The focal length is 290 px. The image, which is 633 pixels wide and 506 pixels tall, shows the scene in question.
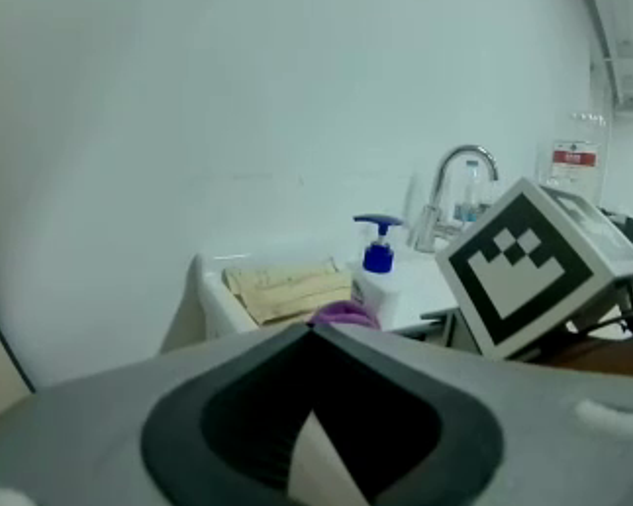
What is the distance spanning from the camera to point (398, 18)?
0.49 meters

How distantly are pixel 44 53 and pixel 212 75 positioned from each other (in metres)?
0.23

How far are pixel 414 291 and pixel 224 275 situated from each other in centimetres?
33.0

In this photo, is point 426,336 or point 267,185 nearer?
point 426,336

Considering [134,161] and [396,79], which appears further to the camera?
[396,79]

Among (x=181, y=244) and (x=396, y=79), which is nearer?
(x=181, y=244)

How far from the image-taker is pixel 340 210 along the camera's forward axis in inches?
22.79

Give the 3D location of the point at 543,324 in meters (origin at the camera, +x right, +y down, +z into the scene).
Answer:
(0.096, 0.035, 0.113)

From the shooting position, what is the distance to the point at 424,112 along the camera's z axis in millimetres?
629

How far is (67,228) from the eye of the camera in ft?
1.06

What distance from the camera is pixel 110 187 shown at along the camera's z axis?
33.8 centimetres

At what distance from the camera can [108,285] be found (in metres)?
0.38

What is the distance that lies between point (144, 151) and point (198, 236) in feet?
0.49

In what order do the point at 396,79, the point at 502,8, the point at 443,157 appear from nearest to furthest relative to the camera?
the point at 396,79
the point at 443,157
the point at 502,8

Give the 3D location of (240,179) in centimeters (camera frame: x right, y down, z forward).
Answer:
(-11.9, -11.1, 44.0)

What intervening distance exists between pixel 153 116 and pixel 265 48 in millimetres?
203

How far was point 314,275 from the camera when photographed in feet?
1.64

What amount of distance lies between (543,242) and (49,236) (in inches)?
19.37

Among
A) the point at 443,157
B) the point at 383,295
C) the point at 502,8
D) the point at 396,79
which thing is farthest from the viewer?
the point at 502,8

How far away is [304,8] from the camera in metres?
0.38

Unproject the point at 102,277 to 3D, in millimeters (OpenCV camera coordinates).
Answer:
(-300, 49, 374)

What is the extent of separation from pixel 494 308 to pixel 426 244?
576 millimetres

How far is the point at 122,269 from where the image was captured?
1.268ft
